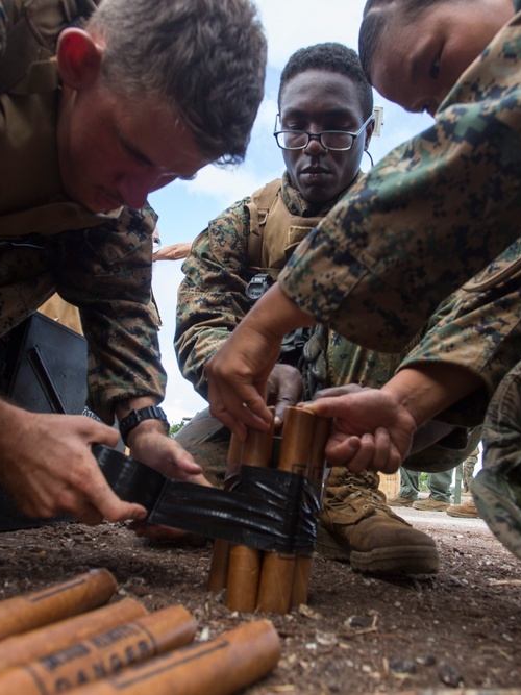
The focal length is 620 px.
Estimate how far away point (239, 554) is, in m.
0.586
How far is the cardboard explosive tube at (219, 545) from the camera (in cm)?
62.9
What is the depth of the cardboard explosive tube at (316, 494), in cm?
63.3
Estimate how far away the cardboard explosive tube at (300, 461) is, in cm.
61.0
